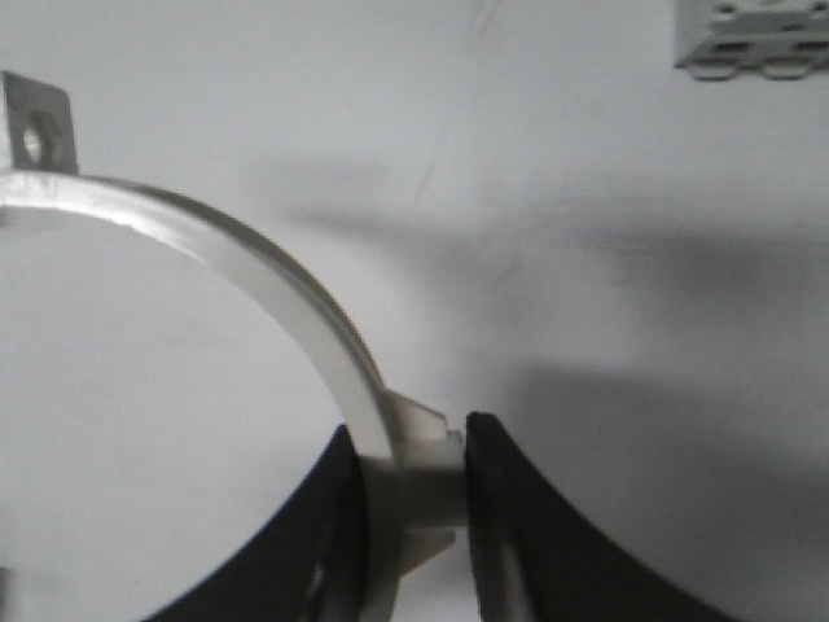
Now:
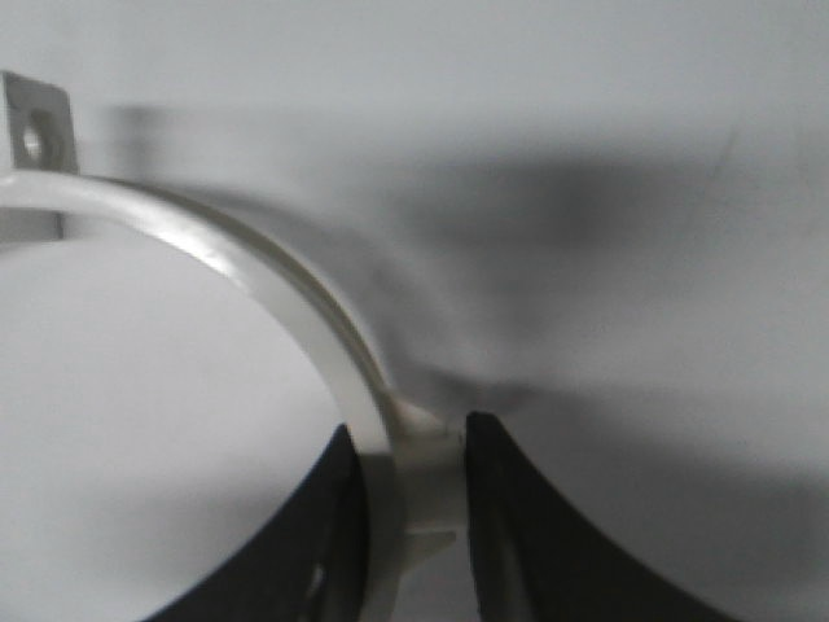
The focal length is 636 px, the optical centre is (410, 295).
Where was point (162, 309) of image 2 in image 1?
[40, 280]
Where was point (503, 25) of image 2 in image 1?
[267, 89]
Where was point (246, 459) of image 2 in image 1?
[88, 388]
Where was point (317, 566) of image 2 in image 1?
on the gripper
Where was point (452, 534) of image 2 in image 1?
on the gripper
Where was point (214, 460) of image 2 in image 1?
[67, 388]
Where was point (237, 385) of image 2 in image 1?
[84, 335]
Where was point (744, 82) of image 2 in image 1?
[434, 130]
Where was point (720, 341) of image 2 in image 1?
[416, 319]
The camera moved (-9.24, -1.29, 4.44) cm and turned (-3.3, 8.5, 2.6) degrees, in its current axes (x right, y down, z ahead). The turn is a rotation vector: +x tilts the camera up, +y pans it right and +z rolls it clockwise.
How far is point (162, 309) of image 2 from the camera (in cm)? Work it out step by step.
Same point in image 1: (40, 280)
Lens distortion: small
With the camera's turn undone = (40, 280) rotated by (3.3, -8.5, -2.6) degrees = (-102, 261)
Shift in x = -102 − 162 = -264 px
Pixels from centre = -102 − 410 = -512 px
Depth = (focal length × move right − pixels from centre × move ahead) ÷ shift = (636 × (-9.24) − (-512) × 4.44) ÷ (-264) = (-5876.64 − (-2273.28)) ÷ (-264) = -3603.36 ÷ (-264) = 13.6 cm
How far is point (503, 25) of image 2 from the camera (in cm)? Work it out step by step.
Same point in image 1: (267, 89)
Lens distortion: small
With the camera's turn undone = (267, 89) rotated by (3.3, -8.5, -2.6) degrees = (148, 46)
Shift in x = 148 − 503 = -355 px
Pixels from centre = 148 − 410 = -262 px
Depth = (focal length × move right − pixels from centre × move ahead) ÷ shift = (636 × (-9.24) − (-262) × 4.44) ÷ (-355) = (-5876.64 − (-1163.28)) ÷ (-355) = -4713.36 ÷ (-355) = 13.3 cm
